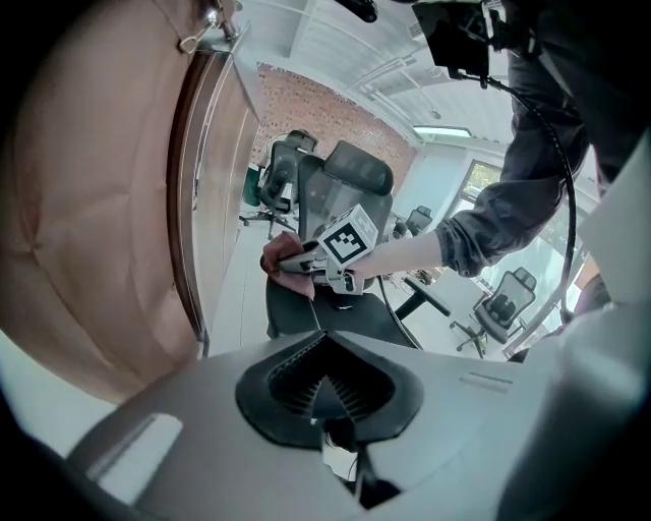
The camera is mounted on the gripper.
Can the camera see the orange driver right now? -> no
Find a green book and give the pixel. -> no green book in view
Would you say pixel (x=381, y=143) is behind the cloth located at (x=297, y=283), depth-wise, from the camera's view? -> yes
